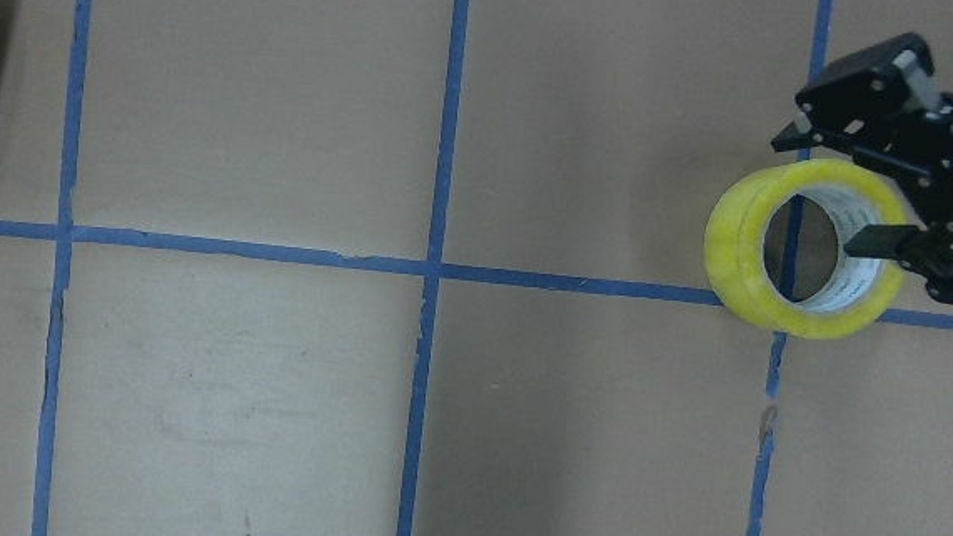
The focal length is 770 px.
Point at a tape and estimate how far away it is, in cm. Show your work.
Location: (862, 286)
Edges: (804, 162), (804, 336)
Span in the image = 336 - 162 = 174 px
Actual span ≈ 10.7 cm
Depth = focal length × actual span / span in the image = 770 × 10.7 / 174 = 47.4 cm
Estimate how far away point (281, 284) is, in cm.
51.2
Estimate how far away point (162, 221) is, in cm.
50.6
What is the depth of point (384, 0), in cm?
50.5
